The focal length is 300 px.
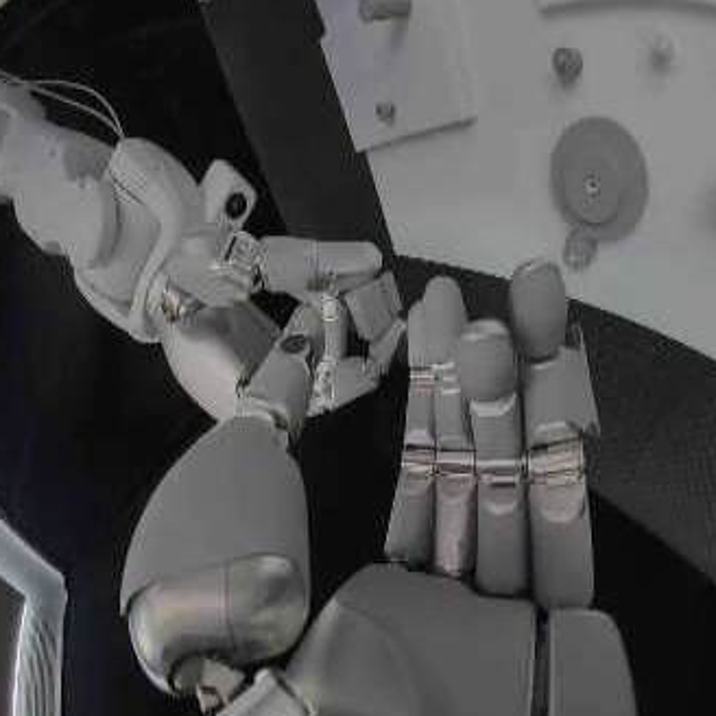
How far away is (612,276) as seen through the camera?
162mm

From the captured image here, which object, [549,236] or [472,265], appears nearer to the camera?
[549,236]

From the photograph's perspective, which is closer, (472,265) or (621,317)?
(621,317)

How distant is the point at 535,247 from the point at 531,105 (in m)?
0.088

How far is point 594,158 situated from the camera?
123 mm

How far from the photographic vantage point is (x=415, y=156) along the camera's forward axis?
252 mm

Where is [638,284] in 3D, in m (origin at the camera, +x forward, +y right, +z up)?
(0.146, 0.189, 0.046)

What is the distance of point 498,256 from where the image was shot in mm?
241

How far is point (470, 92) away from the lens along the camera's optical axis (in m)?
0.172

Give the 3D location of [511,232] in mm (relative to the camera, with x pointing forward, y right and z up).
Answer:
(216, 122, 84)

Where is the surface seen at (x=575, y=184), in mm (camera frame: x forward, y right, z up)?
(140, 127, 88)

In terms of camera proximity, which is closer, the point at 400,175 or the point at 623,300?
the point at 623,300

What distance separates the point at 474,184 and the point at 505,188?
29 millimetres

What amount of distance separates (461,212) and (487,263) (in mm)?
44

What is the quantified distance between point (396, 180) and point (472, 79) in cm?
13.0

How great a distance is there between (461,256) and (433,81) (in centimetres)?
13.6

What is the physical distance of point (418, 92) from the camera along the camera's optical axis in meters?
0.196

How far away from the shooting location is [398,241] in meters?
0.347

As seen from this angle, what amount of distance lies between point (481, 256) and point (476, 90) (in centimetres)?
12.0

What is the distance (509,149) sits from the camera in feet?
0.581

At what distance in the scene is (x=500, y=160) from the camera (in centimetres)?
18.8
